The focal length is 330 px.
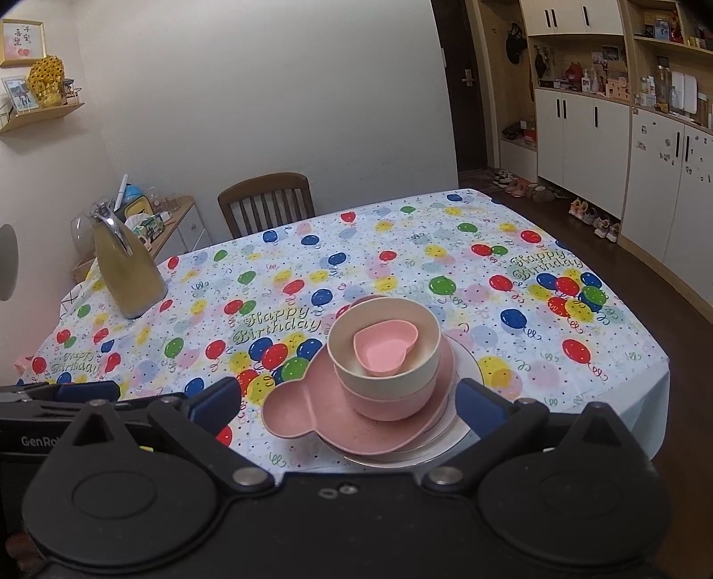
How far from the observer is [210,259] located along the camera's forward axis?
0.838 meters

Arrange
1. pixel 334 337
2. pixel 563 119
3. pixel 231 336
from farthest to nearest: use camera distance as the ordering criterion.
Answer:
pixel 563 119 > pixel 231 336 > pixel 334 337

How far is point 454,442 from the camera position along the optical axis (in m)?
0.305

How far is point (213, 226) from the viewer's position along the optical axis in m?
1.515

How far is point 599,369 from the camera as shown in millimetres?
347

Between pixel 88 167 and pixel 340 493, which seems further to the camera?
pixel 88 167

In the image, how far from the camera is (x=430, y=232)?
0.721 meters

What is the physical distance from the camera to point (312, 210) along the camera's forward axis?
1403mm

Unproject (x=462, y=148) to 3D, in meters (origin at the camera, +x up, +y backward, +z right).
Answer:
(1.584, -2.995, 1.158)

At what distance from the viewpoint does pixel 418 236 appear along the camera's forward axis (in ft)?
2.357

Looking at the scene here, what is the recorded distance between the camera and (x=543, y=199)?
2403 mm

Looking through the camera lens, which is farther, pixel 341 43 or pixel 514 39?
pixel 514 39

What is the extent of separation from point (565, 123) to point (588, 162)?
0.360 metres

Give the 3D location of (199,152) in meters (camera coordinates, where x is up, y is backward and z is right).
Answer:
(0.691, -1.300, -0.684)

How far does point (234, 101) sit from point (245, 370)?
127.0 centimetres

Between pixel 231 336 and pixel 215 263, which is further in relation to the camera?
pixel 215 263

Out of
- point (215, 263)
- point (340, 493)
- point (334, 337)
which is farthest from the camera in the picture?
point (215, 263)

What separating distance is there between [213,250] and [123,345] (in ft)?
1.251

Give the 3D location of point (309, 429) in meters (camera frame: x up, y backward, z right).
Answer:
(-0.133, -0.332, -0.042)

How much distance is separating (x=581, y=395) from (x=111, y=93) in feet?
6.245

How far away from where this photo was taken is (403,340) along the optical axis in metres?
0.371

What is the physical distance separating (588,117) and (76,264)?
2972mm

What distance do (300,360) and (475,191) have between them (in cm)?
71.0
